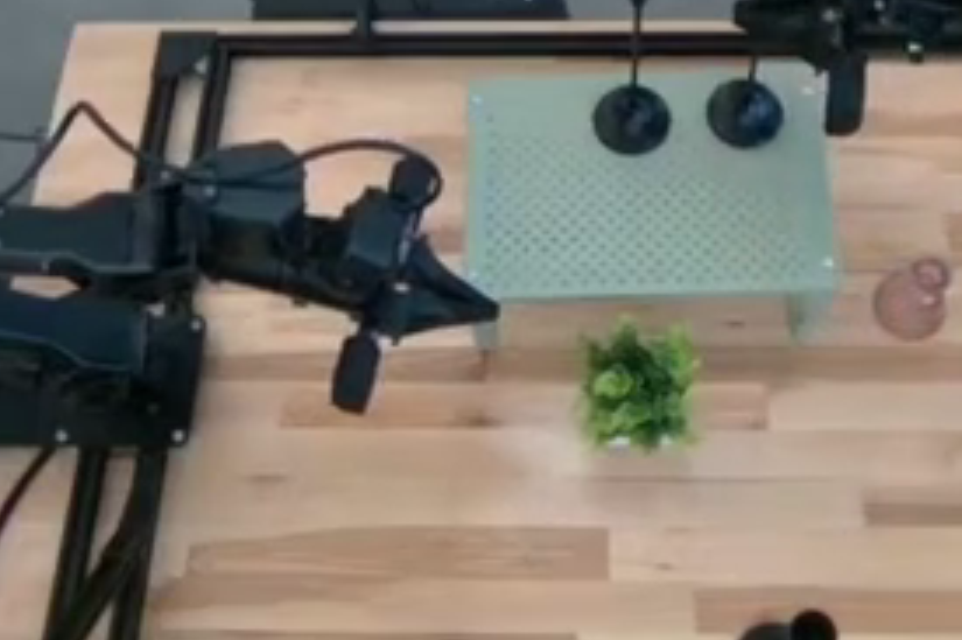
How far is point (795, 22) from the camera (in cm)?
85.7
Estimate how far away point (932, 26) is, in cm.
83.5
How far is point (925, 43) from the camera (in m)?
0.845
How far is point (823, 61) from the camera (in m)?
0.862
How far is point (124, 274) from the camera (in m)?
0.753
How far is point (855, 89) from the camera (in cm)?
80.5
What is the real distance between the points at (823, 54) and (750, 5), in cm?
7.2
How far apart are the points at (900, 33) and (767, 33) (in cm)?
10.2
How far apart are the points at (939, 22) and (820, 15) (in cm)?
8.8
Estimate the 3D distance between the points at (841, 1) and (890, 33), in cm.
5.2
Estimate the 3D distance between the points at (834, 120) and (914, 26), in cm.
9.3
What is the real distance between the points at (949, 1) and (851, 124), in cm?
11.7
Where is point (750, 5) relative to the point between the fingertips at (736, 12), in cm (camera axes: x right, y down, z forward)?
1.0, -0.5, -0.5
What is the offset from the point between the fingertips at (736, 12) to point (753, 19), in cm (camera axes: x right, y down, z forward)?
1.2, 0.8, -1.4
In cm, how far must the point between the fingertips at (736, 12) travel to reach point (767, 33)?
3.1
